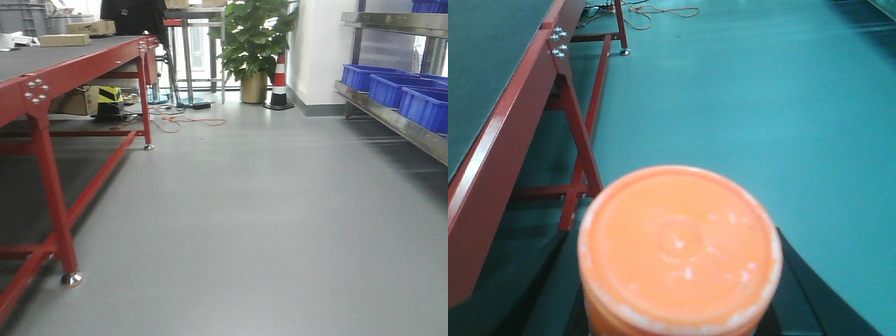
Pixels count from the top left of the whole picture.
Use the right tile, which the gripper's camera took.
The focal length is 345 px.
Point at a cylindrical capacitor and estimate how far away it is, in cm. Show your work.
Location: (679, 242)
Opposite edges: (577, 250), (781, 250)
Span in pixels = 781 - 577 = 204 px
Actual span: about 5.1 cm
Depth = focal length * actual span / span in pixels = 345 * 5.1 / 204 = 8.6 cm
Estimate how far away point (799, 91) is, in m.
1.911
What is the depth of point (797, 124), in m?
1.718
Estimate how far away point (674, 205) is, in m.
0.097
